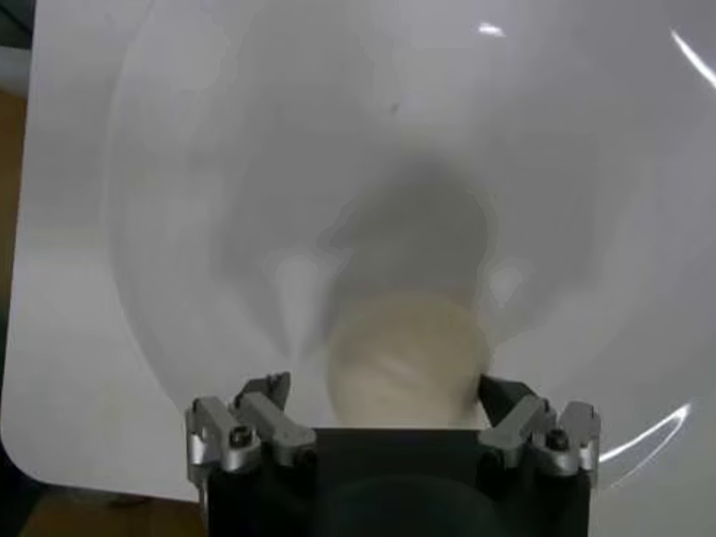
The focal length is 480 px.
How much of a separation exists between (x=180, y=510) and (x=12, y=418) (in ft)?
3.023

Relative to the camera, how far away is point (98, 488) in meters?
0.256

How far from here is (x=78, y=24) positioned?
0.236 metres

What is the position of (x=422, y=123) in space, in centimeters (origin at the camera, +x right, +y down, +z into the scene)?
(3.2, -7.2, 23.8)

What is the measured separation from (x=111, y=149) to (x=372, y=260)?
0.132 metres

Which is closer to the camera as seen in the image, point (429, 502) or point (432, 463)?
point (429, 502)

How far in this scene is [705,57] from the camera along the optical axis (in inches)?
8.82

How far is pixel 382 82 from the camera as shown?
9.22 inches

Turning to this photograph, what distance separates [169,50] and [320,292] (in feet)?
0.433

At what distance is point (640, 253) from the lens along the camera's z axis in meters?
0.245

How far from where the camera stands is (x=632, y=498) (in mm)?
263

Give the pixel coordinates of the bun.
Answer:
(407, 361)

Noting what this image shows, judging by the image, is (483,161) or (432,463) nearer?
(432,463)

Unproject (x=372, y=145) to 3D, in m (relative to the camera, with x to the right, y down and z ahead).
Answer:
(0.007, -0.061, 0.238)

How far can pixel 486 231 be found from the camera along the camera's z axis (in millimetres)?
245

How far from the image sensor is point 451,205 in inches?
9.58

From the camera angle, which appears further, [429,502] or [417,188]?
[417,188]

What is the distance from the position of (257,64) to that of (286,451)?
0.571 ft
